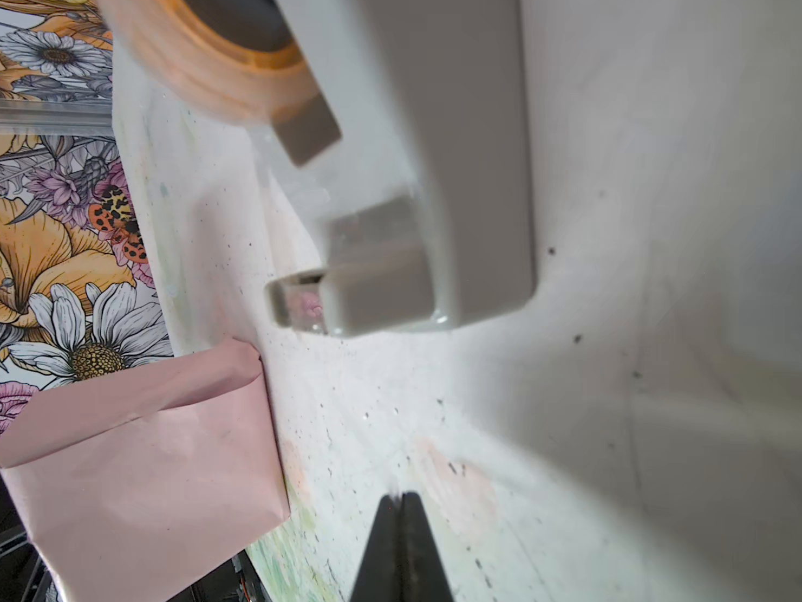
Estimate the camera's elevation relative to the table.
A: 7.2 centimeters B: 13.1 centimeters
A
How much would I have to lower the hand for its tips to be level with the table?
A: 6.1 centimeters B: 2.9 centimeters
B
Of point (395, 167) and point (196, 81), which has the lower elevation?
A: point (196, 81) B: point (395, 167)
B
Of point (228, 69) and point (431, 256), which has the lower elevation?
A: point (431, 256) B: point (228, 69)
A
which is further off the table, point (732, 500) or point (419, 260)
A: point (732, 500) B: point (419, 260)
B
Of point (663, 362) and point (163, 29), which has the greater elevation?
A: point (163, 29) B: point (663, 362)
A
